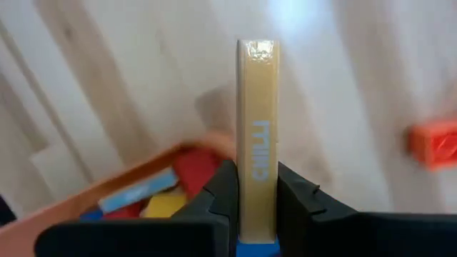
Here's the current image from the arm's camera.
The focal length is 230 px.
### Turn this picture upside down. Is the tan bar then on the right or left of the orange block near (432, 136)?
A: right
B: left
A

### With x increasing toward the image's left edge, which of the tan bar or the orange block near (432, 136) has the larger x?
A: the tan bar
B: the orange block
A

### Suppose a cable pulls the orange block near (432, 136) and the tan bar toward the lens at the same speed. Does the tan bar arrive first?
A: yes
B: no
A

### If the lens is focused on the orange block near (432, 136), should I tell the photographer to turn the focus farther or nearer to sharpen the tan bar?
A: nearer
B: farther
A

